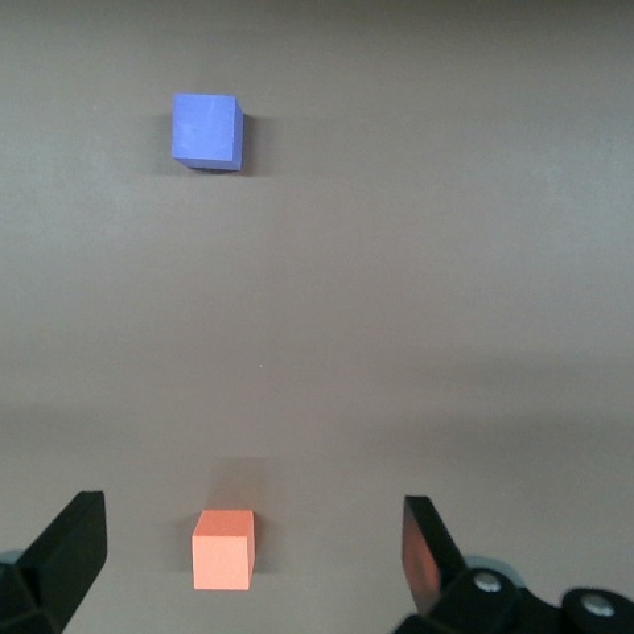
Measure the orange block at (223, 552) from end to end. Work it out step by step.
Actual size ≈ 8.3 cm
Edge pixels: (223, 510), (223, 589)
Size in pixels = 589 − 510 = 79 px
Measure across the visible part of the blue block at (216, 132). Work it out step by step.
Actual size ≈ 6.7 cm
Edge pixels: (172, 132), (242, 132)
Size in pixels = 242 − 172 = 70 px
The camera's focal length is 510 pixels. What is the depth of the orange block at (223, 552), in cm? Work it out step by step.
Depth = focal length × actual size ÷ size in pixels = 510 × 8.3 ÷ 79 = 53.6 cm
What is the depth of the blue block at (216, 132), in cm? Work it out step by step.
Depth = focal length × actual size ÷ size in pixels = 510 × 6.7 ÷ 70 = 48.8 cm
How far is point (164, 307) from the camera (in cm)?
56.9
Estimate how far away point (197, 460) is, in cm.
59.3
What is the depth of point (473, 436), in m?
0.579
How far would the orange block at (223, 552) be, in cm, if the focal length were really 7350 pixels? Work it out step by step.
Depth = focal length × actual size ÷ size in pixels = 7350 × 8.3 ÷ 79 = 772.2 cm
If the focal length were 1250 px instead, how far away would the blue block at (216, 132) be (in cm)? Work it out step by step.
Depth = focal length × actual size ÷ size in pixels = 1250 × 6.7 ÷ 70 = 119.6 cm
